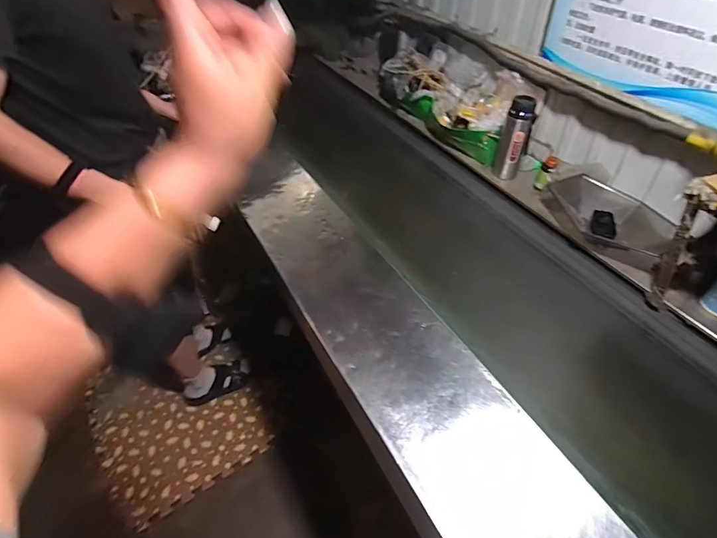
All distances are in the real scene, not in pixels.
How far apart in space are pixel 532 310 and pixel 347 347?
62.5 cm

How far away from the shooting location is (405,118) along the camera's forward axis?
158.4 centimetres

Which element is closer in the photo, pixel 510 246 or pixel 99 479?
pixel 510 246

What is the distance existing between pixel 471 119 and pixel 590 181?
0.40m

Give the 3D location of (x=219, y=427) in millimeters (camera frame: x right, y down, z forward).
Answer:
(-486, 566, 1449)

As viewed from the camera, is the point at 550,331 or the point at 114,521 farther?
the point at 114,521

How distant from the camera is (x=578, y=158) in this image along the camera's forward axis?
3.775ft

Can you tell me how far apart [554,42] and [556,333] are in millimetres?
809

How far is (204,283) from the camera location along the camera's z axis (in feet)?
6.35

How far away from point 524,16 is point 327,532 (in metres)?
1.66

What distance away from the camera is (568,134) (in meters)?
1.16

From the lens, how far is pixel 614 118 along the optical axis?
101.7 centimetres

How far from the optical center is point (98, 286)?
0.938 ft

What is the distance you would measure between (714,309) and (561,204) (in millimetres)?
420

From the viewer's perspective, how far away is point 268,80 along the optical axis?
1.012 ft

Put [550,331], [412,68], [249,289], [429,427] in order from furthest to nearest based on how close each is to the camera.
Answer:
1. [249,289]
2. [412,68]
3. [550,331]
4. [429,427]

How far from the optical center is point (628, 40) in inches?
36.17

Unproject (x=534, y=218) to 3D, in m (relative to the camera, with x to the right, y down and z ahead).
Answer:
(0.501, -0.141, 1.085)

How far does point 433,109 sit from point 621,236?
29.30 inches

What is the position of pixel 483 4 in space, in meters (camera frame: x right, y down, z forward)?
(0.415, -0.860, 1.294)

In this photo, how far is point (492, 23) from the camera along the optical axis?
1274 millimetres

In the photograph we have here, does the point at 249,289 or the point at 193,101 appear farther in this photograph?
the point at 249,289

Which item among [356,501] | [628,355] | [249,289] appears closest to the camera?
[628,355]
